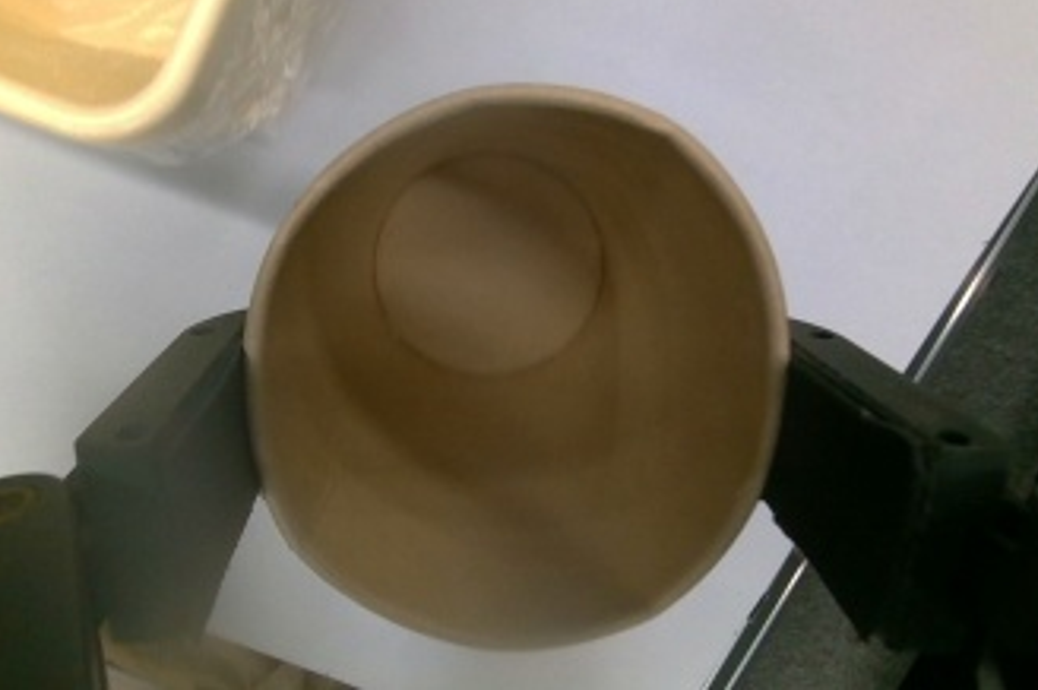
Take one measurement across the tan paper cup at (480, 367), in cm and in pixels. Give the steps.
Physical size ≈ 6.8 cm
Endpoints: (248, 367), (783, 367)
Size in pixels = 783 - 248 = 535 px
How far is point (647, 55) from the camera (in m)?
0.319
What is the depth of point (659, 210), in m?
0.105
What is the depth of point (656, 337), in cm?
13.5
